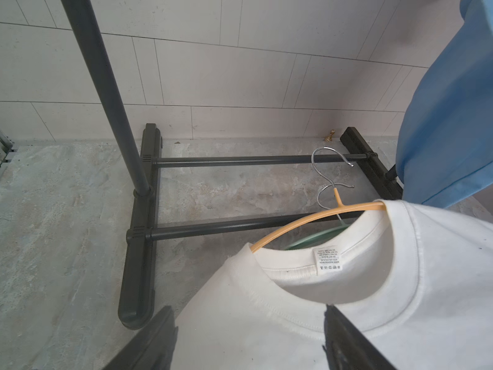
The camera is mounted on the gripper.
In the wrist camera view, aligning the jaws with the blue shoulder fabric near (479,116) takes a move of 11 in right and 2 in up.
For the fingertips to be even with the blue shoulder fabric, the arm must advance 8 in.
